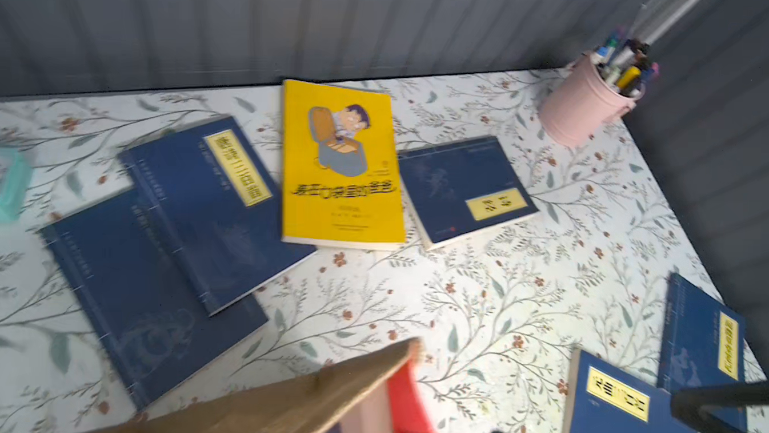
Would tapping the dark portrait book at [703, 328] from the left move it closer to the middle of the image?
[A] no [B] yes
A
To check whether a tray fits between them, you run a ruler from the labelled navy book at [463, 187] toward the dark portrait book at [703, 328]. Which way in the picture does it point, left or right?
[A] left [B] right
B
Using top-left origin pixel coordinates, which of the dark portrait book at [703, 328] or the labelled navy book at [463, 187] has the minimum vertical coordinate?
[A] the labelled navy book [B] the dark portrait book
A
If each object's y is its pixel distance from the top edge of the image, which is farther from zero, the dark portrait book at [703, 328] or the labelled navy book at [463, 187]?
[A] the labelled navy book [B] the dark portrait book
B
